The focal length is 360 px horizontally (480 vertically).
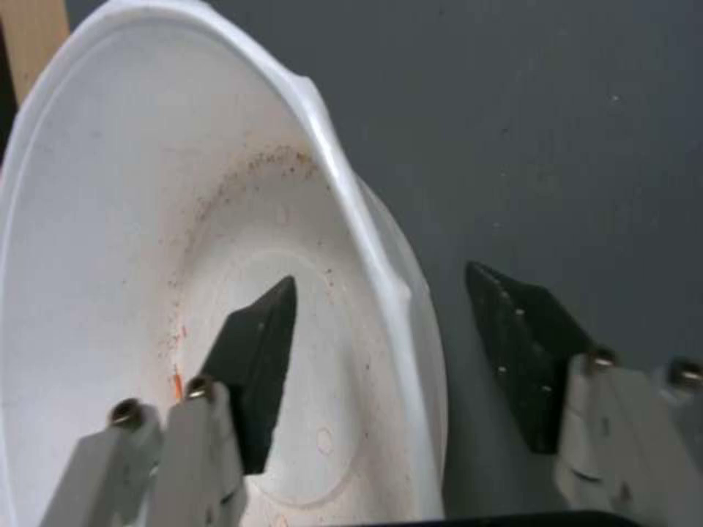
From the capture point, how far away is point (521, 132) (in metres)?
0.172

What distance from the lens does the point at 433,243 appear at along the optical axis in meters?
0.199

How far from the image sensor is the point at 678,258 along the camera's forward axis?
0.149 meters

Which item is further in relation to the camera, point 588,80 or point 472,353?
point 472,353

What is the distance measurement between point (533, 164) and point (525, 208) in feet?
0.052

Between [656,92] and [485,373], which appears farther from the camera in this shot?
[485,373]

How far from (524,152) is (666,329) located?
83mm

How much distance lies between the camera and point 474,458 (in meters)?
0.210

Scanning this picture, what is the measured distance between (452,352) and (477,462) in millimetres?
53

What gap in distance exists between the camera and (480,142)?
0.597ft

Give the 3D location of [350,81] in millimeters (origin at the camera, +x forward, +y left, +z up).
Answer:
(213, 0, 82)

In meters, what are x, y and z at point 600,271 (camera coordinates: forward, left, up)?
(0.163, -0.115, -0.002)

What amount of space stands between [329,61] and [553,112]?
12.6 centimetres

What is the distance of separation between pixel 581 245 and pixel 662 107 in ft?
0.167

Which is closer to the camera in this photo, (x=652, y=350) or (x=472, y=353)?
(x=652, y=350)

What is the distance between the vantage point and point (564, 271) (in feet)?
0.559

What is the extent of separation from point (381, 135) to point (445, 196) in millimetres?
46

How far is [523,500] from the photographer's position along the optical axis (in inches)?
7.92

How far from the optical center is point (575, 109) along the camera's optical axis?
0.161 metres

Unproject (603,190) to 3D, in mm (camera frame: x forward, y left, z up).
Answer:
(159, -113, 25)

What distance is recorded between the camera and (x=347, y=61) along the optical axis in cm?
21.3
